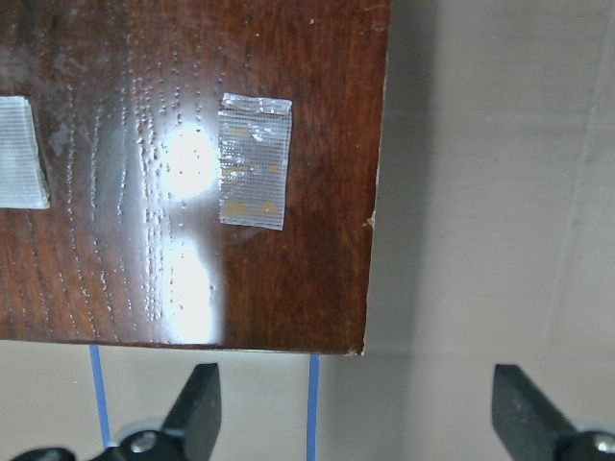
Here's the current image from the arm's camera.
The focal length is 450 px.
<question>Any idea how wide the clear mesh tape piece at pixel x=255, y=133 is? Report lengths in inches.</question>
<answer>1.2 inches</answer>
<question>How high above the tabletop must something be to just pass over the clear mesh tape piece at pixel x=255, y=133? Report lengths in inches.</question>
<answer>It reaches 8.0 inches.</answer>
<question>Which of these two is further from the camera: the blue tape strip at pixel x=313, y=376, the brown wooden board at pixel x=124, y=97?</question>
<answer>That would be the blue tape strip.</answer>
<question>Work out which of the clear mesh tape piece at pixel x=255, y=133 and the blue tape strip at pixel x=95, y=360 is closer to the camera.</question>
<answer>The clear mesh tape piece.</answer>
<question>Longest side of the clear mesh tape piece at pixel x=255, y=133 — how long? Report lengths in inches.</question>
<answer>It's about 2.3 inches long.</answer>
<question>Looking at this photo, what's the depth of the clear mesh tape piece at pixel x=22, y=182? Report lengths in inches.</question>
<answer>Estimated at 8.3 inches.</answer>
